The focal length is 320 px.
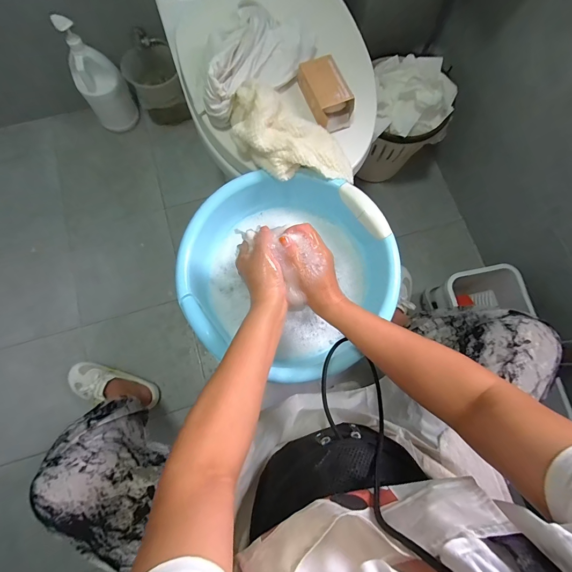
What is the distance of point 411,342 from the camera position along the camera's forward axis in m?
0.371

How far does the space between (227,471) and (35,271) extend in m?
0.975

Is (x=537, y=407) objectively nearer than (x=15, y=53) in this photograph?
Yes

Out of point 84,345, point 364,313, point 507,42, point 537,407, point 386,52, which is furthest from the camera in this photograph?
point 84,345

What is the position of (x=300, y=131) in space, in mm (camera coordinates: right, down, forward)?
(24, -257, 526)

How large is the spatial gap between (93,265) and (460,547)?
41.17 inches

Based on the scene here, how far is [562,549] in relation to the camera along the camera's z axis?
0.600ft

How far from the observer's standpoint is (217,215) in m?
0.530

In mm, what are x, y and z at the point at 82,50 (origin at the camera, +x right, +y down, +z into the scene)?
(-540, -627, 841)

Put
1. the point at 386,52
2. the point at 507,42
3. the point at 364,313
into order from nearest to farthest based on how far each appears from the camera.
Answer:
the point at 364,313 → the point at 507,42 → the point at 386,52

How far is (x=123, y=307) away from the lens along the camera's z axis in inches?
36.97

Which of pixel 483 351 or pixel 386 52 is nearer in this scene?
pixel 483 351

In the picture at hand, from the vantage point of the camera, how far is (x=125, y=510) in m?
0.417

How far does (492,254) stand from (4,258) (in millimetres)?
1467

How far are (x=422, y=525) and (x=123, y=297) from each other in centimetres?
93.0

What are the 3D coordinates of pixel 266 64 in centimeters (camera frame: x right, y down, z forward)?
(-3.3, -38.4, 54.9)

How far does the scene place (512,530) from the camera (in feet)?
0.707

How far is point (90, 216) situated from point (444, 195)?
1.146 meters

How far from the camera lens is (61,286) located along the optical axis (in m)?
0.935

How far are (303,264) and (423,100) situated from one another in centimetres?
60.8

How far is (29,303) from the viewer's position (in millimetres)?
928

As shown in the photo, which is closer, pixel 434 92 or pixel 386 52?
pixel 434 92

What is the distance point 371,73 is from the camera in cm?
60.8
